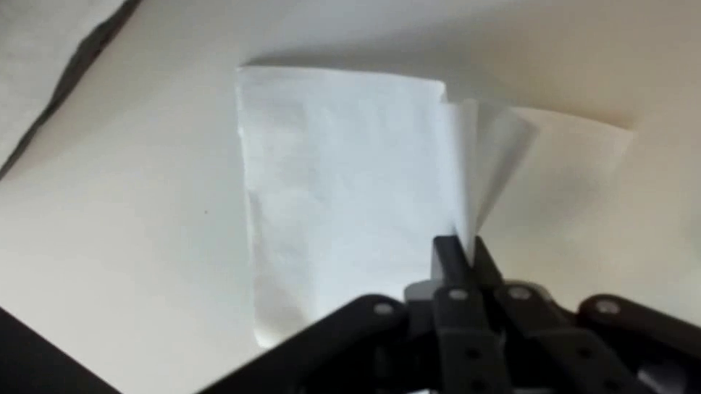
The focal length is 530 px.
is the pale sheet at [564, 169] nearer to camera compared to the basket at [28, 61]
Answer:
Nope
Depth to the cloth at [348, 176], please. Roughly is fine.
Answer:
Approx. 19 cm
distance camera pixel [109, 116]
Roughly is fine.
Answer:
Approx. 21 cm
Pixel [537, 133] farther than pixel [277, 367] by? Roughly is fine.
Answer:
Approx. 9 cm
Check whether pixel [301, 271] lies at a greater depth than pixel [392, 4].
Answer:
Yep
What's the as-the-crow-flies distance from pixel [134, 119] to the cloth at [348, 176]? Roughly is fine.
Answer:
Approx. 9 cm
How far do you reckon the pale sheet at [564, 169] is from the basket at [28, 61]? Roughly is fine.
Answer:
Approx. 17 cm
